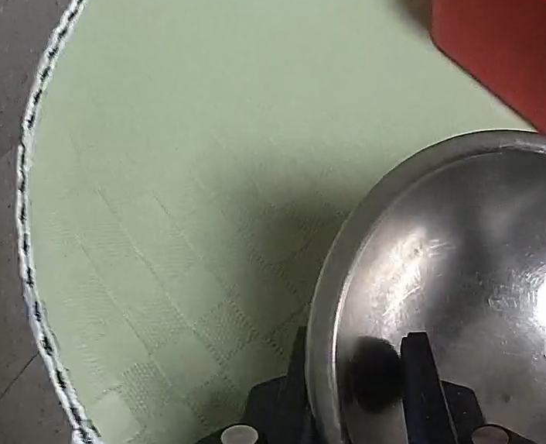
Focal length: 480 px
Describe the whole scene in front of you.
A shiny, round metal bowl sits on a pale green cloth or mat with a black and white stitched edge. Part of a red object shows in the top right corner, and a dark grey surface is visible along the left side. The dark fingers of my gripper reach in from the bottom, by the bowl's rim.

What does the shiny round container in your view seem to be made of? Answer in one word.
Metal

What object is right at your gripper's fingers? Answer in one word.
Bowl

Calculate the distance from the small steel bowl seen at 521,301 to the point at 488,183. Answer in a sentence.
The estimated distance from the point at 488,183 to the small steel bowl seen at 521,301 is 0.039 metres.

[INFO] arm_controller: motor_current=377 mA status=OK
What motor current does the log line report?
The log line reports a motor current of 377 mA.

